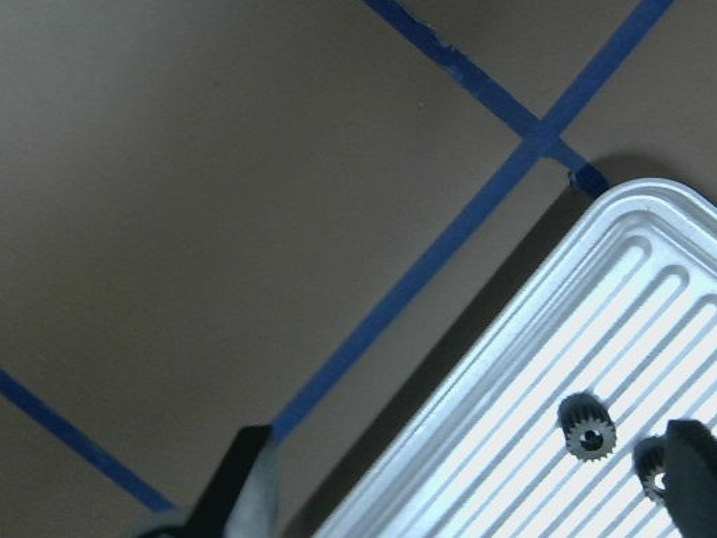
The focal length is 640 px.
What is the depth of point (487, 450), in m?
0.282
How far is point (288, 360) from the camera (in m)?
0.282
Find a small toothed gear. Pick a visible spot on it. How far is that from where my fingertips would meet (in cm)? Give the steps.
Where the fingertips would meet: at (466, 437), depth ≈ 16.0 cm
Small toothed gear: at (586, 424), depth ≈ 26.6 cm
Forward = object depth − fingertip depth = 26.6 − 16.0 = 10.6 cm
Right of the fingertips ≈ 5.8 cm
Down from the fingertips ≈ 3.2 cm
Total distance = √(forward² + right² + down²) = √(10.6² + 5.8² + 3.2²) = 12.5 cm
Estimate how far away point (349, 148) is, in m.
0.264
